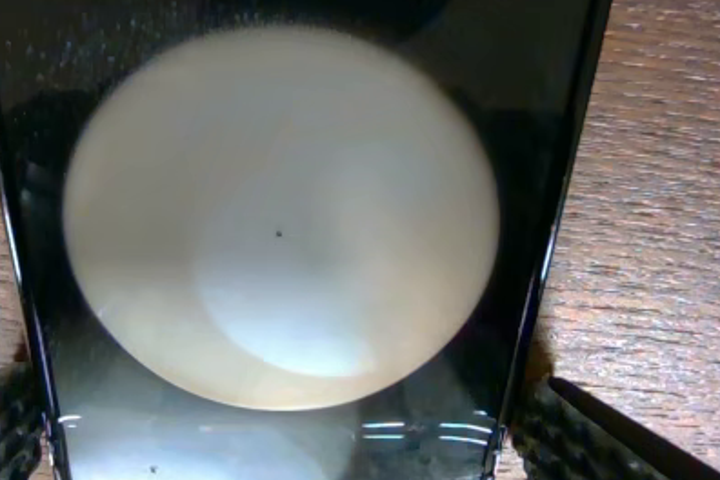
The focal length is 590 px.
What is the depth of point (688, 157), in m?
0.08
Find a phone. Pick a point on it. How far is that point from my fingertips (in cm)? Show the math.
Where the fingertips would meet: pixel (289, 404), depth ≈ 9.5 cm
Phone: pixel (279, 84), depth ≈ 6.9 cm
Ahead = object depth − fingertip depth = 6.9 − 9.5 = -2.6 cm
Right of the fingertips ≈ -0.1 cm
Down from the fingertips ≈ -4.7 cm
Distance = √(ahead² + right² + down²) = √((-2.6)² + (-0.1)² + (-4.7)²) = 5.4 cm
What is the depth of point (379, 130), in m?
0.07
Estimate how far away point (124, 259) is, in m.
0.08
